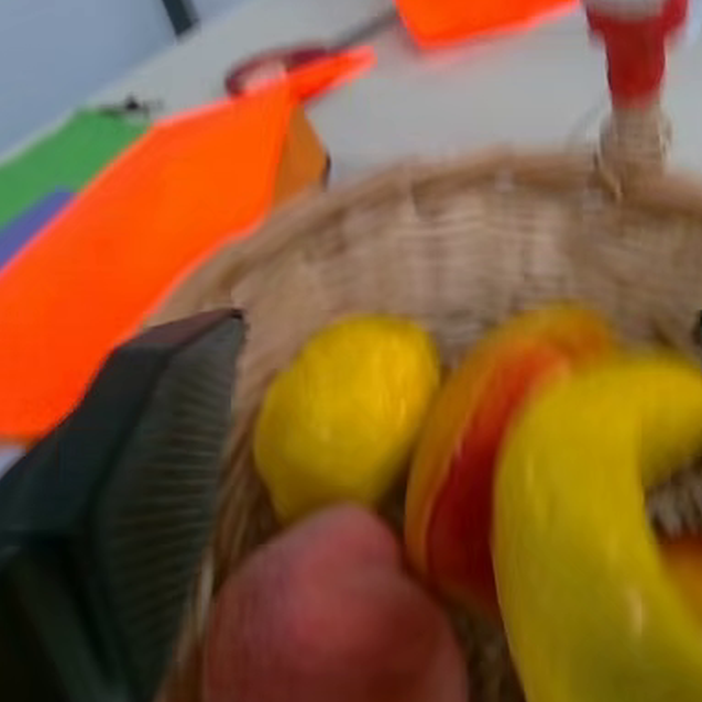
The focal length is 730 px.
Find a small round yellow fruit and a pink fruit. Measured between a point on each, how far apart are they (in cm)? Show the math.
Small round yellow fruit: at (345, 415), depth ≈ 22.8 cm
Pink fruit: at (334, 620), depth ≈ 17.0 cm
Offset across the image ≈ 3.8 cm
Depth offset = 22.8 − 17.0 = 5.8 cm
Straight-line distance = √(offset across the image² + depth offset²) = √(3.8² + 5.8²) = 6.9 cm
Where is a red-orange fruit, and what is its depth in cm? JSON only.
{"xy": [468, 446], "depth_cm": 20.0}
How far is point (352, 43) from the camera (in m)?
0.57
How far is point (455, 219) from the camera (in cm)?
25.0
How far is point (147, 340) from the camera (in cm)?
8.5
